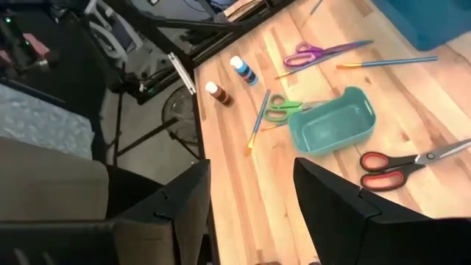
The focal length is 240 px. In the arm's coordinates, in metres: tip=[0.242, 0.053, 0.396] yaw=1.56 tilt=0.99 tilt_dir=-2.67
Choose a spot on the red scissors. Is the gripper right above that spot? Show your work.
Red scissors: pixel (394, 168)
Where the gripper would land: (377, 230)
Error right in the picture: about 0.051 m
Error up in the picture: about 0.098 m
Picture right, in the arm's axes = (cos(yaw), sin(yaw)) = (cos(1.56), sin(1.56)) = (0.011, 1.000)
Picture up, in the arm's axes = (-sin(yaw), cos(yaw)) = (-1.000, 0.011)
Move = error right * picture right + error up * picture up = 0.051 * (0.011, 1.000) + 0.098 * (-1.000, 0.011) = (-0.097, 0.052) m
Goal = tip + move = (0.242, 0.053) + (-0.097, 0.052) = (0.145, 0.105) m
Length of the move = sqrt((-0.097)^2 + 0.052^2) = 0.110 m
Lined up (within 0.02 m)? 0.110 >= 0.02, so no
